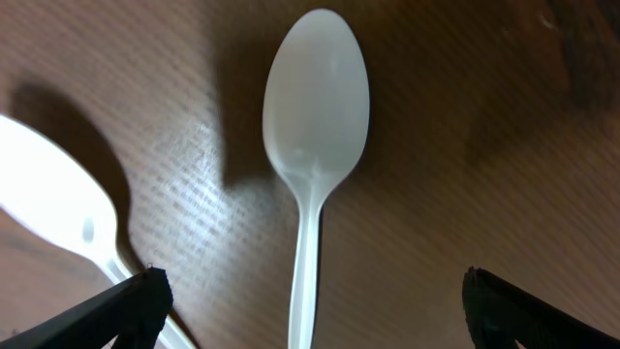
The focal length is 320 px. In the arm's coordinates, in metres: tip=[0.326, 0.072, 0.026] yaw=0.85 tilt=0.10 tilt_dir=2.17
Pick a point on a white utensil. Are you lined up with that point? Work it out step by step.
White utensil: at (54, 199)
Spot straight below the gripper: (308, 225)
Error right in the image ≈ -0.098 m
Error up in the image ≈ 0.013 m
Image right, in the arm's axes = (cos(yaw), sin(yaw)) = (cos(0.85), sin(0.85)) = (0.660, 0.751)
Image up, in the arm's axes = (-sin(yaw), cos(yaw)) = (-0.751, 0.660)
Move = error right · image right + error up · image up = -0.098 · (0.660, 0.751) + 0.013 · (-0.751, 0.660) = (-0.074, -0.065) m
Target = tip + move = (0.326, 0.072) + (-0.074, -0.065) = (0.252, 0.007) m
Distance to move = √((-0.074)² + (-0.065)²) = 0.098 m
Lined up (within 0.02 m)? 0.098 ≥ 0.02, so no
